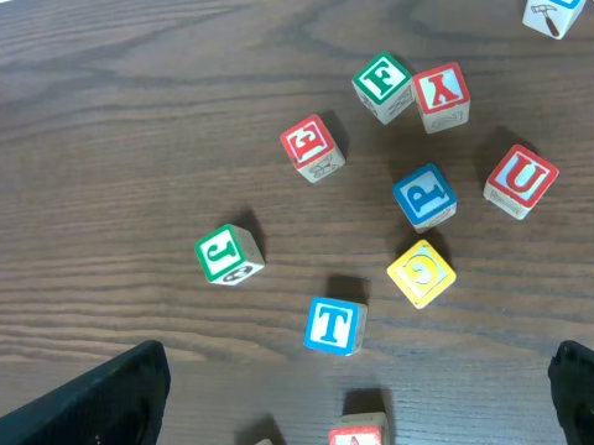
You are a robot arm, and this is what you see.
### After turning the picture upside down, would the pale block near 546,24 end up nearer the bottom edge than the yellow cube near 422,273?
yes

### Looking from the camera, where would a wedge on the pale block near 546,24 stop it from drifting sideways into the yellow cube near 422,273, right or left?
left

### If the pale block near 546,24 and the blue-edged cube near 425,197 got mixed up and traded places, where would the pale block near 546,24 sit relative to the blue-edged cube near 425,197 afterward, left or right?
left

